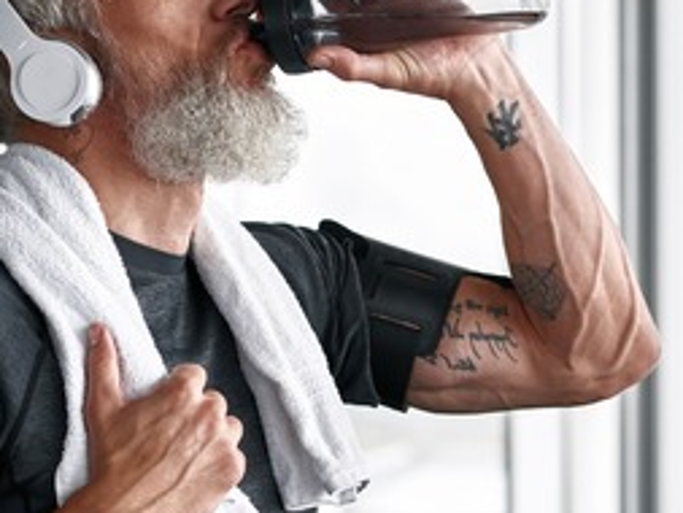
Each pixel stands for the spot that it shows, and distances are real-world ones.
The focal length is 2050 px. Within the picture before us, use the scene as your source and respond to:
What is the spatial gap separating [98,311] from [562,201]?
0.44 meters

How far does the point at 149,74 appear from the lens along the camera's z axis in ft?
5.08

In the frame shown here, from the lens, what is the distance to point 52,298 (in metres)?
1.42

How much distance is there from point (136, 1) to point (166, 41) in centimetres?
4

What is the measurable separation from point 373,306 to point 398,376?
63mm

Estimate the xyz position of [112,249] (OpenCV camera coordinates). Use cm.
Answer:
(-16, 0, 149)

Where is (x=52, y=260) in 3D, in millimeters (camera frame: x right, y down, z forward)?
(-198, 3, 1442)

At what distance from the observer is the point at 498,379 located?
1.73m

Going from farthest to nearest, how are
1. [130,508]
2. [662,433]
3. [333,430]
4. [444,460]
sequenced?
[444,460] > [662,433] > [333,430] > [130,508]

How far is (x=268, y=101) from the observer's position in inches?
61.4

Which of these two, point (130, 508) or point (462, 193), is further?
point (462, 193)

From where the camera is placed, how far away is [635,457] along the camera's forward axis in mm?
3606

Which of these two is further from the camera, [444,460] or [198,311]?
[444,460]

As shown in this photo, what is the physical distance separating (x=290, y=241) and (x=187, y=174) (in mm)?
188

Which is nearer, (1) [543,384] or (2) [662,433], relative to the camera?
(1) [543,384]

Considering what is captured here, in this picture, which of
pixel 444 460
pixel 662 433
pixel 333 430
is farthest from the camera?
pixel 444 460

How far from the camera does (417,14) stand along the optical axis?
1.59 m

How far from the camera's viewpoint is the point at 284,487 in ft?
5.02

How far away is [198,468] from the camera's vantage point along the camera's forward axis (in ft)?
4.35

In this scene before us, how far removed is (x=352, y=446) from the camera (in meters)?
1.54

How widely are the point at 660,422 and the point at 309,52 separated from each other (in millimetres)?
2163

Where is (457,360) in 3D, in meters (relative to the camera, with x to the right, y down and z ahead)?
(0.10, 0.09, 1.72)

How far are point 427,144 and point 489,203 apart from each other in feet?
0.73
